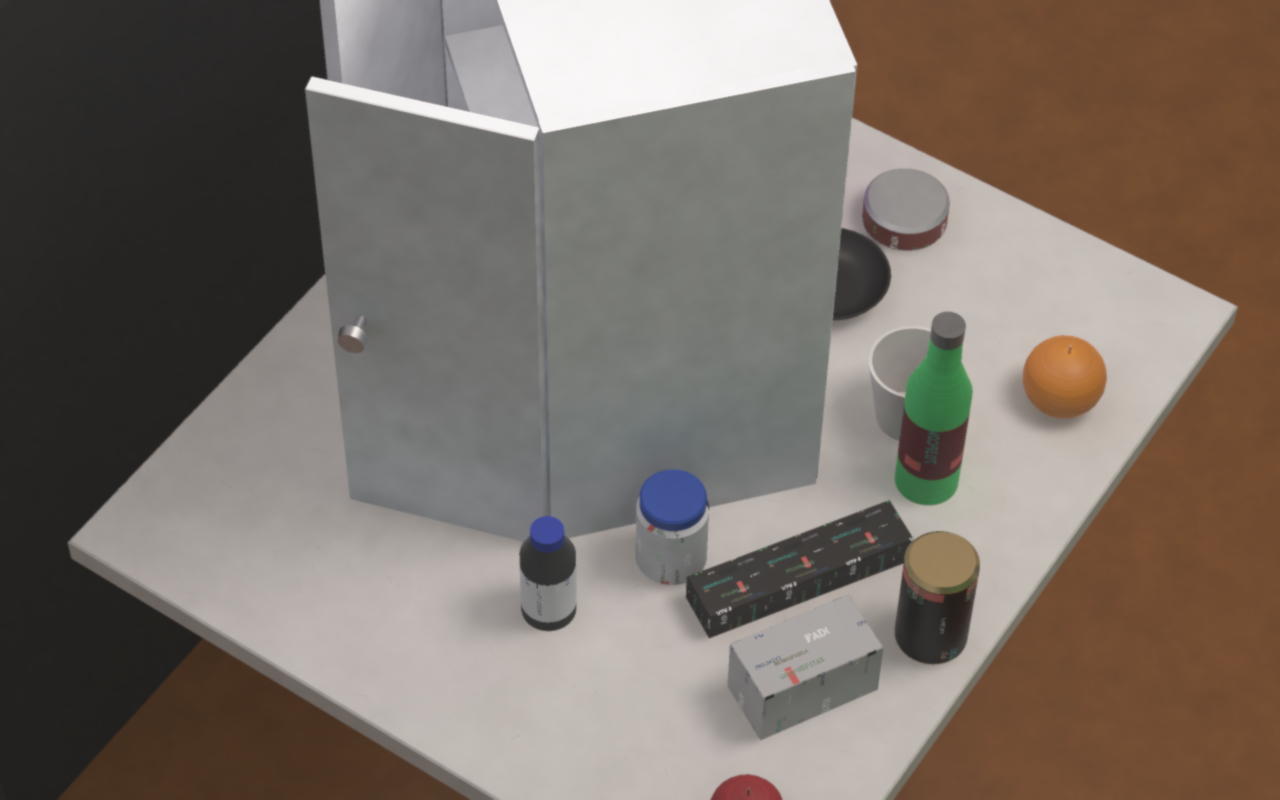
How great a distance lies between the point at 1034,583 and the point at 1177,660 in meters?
0.880

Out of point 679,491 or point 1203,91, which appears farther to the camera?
point 1203,91

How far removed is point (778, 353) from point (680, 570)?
8.95 inches

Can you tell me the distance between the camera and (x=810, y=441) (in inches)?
111.65

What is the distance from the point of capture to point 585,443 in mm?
2743

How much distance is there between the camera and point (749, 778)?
263.5 cm

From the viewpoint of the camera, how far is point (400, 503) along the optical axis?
2855mm

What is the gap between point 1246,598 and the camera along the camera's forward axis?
3707 mm

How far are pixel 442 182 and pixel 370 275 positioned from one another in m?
0.157

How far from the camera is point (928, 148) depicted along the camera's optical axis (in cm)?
413.9

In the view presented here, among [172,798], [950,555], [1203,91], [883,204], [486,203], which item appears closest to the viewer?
[486,203]

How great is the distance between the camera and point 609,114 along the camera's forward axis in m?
2.419

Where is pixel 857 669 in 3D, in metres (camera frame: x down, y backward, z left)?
(0.235, -2.709, -0.190)

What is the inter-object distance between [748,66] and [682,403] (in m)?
0.392

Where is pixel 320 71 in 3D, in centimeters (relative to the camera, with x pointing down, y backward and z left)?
(-34.5, -325.8, 33.6)

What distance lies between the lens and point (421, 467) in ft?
9.183

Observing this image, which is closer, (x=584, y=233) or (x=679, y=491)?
(x=584, y=233)
